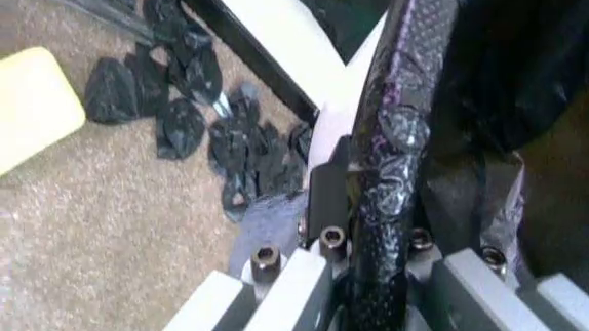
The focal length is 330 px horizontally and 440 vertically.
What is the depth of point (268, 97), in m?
0.607
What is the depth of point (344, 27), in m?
0.388
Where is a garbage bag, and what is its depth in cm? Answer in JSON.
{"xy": [181, 124], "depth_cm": 46.5}
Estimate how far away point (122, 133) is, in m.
0.405
